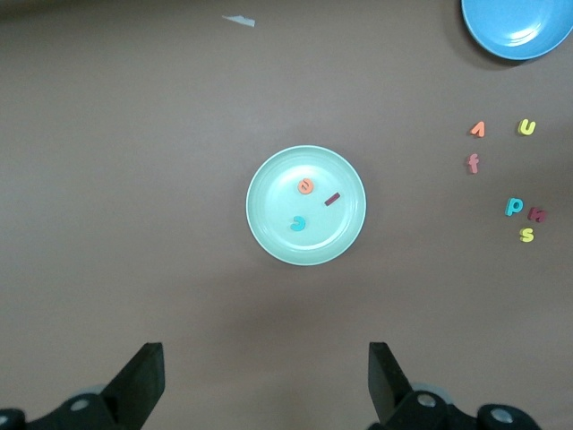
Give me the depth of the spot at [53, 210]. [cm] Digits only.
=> 58.1
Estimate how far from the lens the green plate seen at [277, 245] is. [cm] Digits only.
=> 58.8
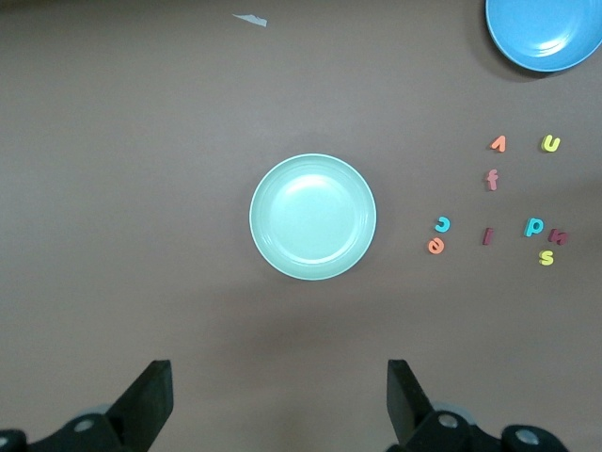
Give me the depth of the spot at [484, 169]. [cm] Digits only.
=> 59.1
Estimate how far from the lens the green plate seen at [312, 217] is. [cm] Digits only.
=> 58.8
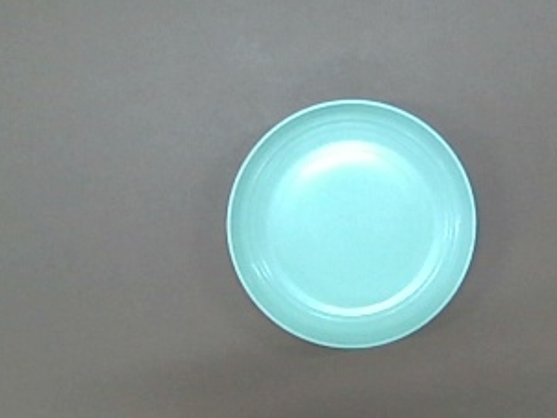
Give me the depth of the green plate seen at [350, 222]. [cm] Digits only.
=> 58.5
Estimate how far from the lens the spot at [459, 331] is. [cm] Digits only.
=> 58.9
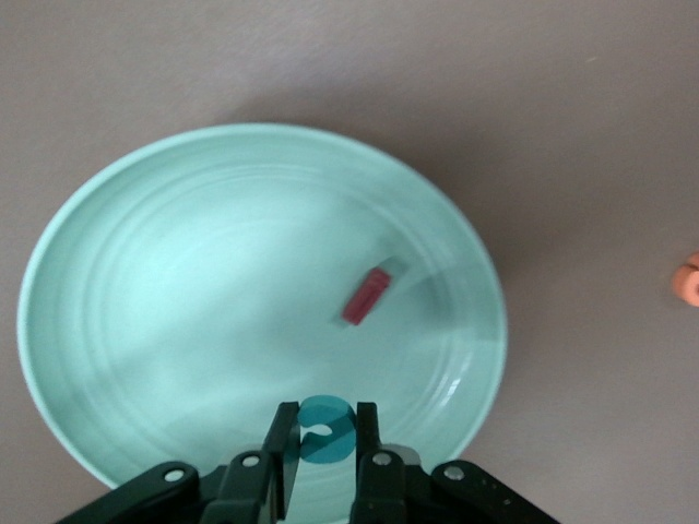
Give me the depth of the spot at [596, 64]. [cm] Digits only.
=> 16.8
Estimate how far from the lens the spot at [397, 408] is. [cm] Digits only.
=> 21.1
